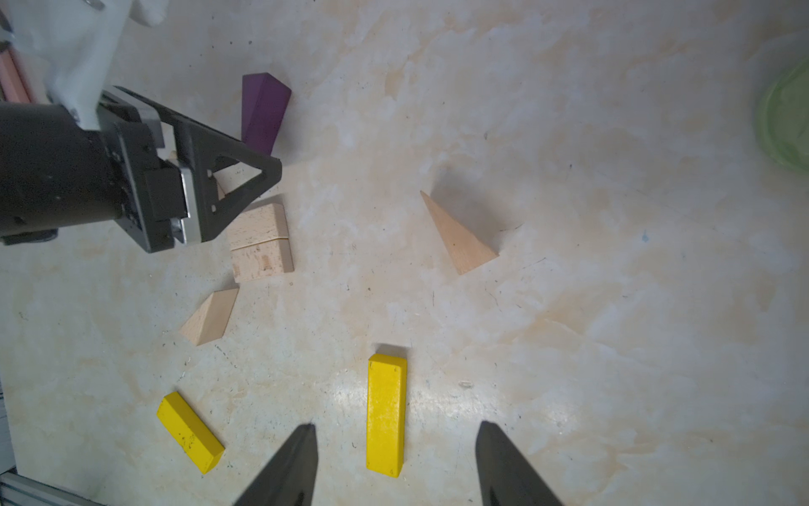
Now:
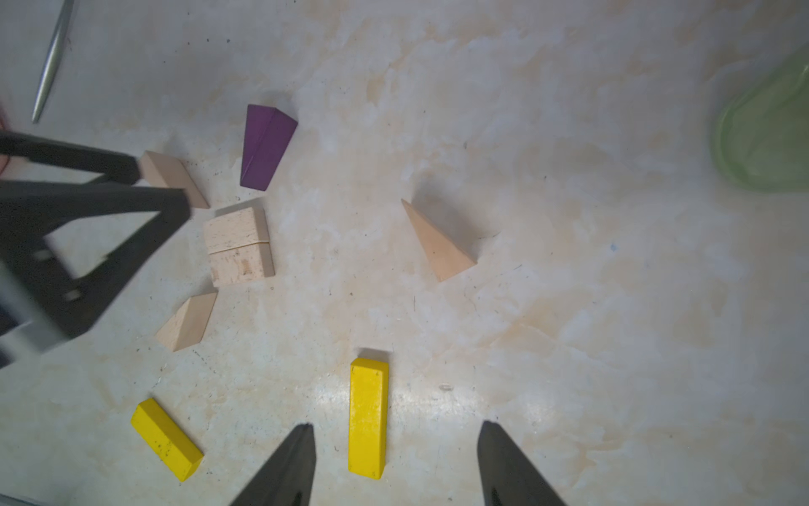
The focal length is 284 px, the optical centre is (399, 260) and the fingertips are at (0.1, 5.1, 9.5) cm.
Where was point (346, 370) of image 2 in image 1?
[364, 366]
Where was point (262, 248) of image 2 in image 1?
[282, 244]
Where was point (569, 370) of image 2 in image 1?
[597, 368]
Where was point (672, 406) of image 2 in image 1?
[712, 407]
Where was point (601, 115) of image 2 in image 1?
[631, 98]
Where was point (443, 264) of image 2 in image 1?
[464, 257]
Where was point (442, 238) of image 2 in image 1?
[463, 230]
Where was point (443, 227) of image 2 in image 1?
[464, 219]
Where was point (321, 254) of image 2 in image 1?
[339, 249]
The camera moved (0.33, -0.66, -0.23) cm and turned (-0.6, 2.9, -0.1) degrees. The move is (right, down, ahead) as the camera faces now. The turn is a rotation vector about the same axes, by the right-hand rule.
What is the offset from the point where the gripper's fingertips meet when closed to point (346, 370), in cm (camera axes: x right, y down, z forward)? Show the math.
Match in image 1: (364, 366)
Lens distortion: small
Without the rotation = (364, 366) rotated by (0.6, -2.9, 0.1) degrees = (349, 363)
Shift in y = 363 - 370 = -7 px, too small to triangulate
Depth by eye: about 25.0 cm
Right of the camera: about -4.6 cm
Down from the camera: about 9.0 cm
Offset = (right, down, depth) - fingertips = (-4.6, 9.0, 25.0) - (0.1, 5.1, 9.5) = (-4.7, 3.9, 15.5) cm
Is that point where the fingertips would close? no
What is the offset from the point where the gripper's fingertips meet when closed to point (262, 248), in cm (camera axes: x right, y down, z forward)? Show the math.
Match in image 1: (282, 244)
Lens distortion: small
Without the rotation = (282, 244) rotated by (0.6, -2.9, 0.1) degrees = (265, 240)
Shift in y = 240 - 248 = -8 px, too small to triangulate
Depth by eye: about 25.0 cm
Right of the camera = (x - centre x) * depth / focal length = (262 - 399) * 25.0 / 284 = -12.1 cm
Down from the camera = (y - centre y) * depth / focal length = (248 - 260) * 25.0 / 284 = -1.1 cm
Offset = (right, down, depth) - fingertips = (-12.1, -1.1, 25.0) - (0.1, 5.1, 9.5) = (-12.2, -6.2, 15.5) cm
Is that point where the fingertips would close? no
